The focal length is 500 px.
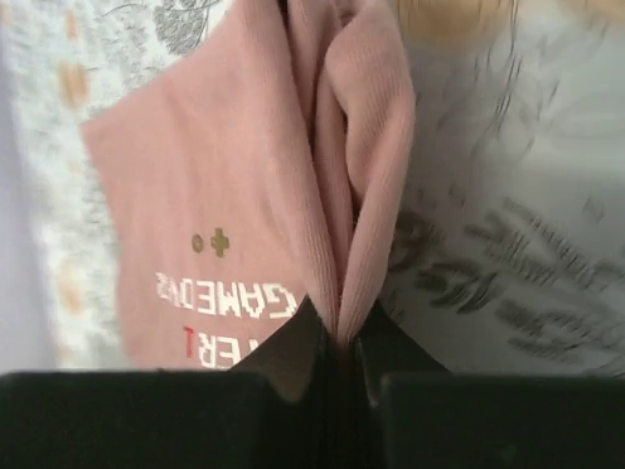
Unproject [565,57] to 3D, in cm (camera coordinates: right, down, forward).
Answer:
(5.2, -3.6, 9.7)

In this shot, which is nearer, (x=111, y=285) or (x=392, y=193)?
(x=392, y=193)

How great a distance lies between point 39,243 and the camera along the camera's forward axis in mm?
594

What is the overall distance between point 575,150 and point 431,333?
0.066 m

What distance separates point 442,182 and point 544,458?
4.08 inches

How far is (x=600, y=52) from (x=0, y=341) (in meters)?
0.741

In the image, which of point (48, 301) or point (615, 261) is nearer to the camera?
point (615, 261)

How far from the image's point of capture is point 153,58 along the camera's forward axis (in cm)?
24.8

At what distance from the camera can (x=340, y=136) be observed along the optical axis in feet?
0.368

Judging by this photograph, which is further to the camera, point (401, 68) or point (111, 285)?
point (111, 285)

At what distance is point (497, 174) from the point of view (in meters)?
0.114

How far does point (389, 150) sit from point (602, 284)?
0.176ft

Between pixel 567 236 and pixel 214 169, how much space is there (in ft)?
0.387

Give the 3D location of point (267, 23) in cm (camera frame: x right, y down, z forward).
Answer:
(-1.1, -5.0, 11.7)

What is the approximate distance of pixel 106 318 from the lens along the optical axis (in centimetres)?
42.9

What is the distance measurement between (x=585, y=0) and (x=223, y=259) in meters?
0.134

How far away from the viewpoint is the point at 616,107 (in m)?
0.091

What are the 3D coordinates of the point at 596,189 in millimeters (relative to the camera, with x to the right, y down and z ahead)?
(58, -9, 97)

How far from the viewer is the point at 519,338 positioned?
0.391 ft

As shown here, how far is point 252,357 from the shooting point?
87mm

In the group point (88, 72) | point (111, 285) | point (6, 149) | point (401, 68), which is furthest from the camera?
point (6, 149)

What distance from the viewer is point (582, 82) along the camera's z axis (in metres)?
0.095

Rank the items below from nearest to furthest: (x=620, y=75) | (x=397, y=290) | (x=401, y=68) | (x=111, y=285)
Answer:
(x=620, y=75)
(x=401, y=68)
(x=397, y=290)
(x=111, y=285)
